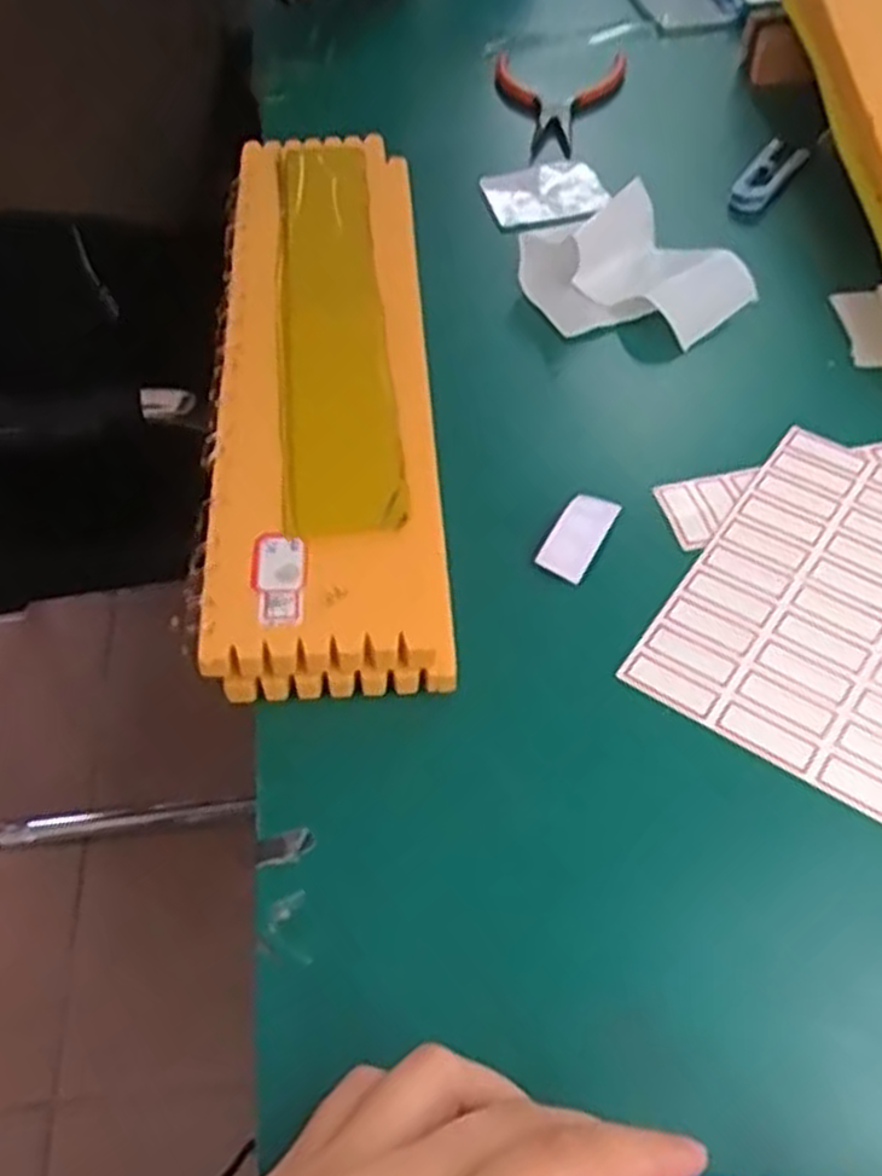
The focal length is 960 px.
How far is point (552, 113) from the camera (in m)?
0.580
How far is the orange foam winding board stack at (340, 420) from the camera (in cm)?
43.4
